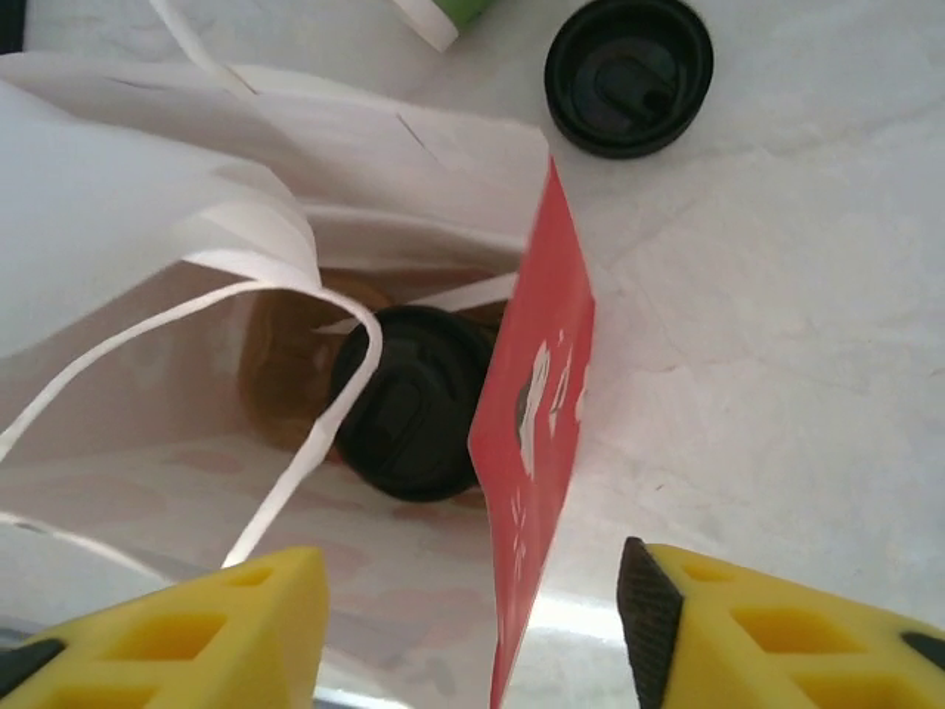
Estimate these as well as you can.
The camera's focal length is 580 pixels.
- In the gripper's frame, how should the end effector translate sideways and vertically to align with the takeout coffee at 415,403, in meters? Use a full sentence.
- To center the takeout coffee at 415,403 on the tool axis, the gripper moves 0.024 meters left and 0.056 meters down.
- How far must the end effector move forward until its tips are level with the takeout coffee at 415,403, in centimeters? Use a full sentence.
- Moving straight along its axis, the tool tip reaches the level of the takeout coffee at 415,403 after 14.7 centimeters.
